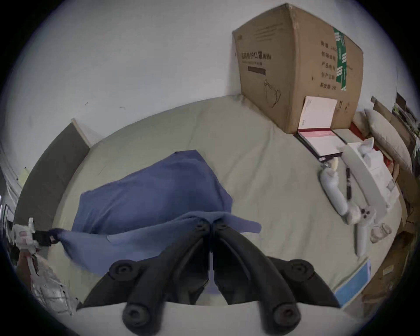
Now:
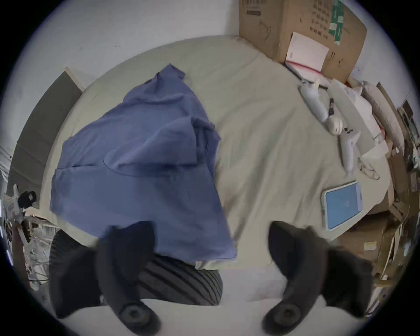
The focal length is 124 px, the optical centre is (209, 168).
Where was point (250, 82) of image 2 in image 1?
[271, 188]
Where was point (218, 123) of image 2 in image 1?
hidden
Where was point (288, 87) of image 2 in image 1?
[308, 180]
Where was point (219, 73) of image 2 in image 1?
[235, 175]
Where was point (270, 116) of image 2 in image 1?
[294, 237]
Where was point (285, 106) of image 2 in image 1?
[308, 216]
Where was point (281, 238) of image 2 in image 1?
on the gripper
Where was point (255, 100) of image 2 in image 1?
[279, 218]
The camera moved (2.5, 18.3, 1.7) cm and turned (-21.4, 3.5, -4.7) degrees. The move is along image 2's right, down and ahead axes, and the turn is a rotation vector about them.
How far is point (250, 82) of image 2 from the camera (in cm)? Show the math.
Same point in image 1: (271, 188)
Lens distortion: too large to triangulate
Estimated depth: about 27.0 cm
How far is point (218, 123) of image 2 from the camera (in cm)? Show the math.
Same point in image 1: hidden, so can't triangulate
Estimated depth: about 22.6 cm
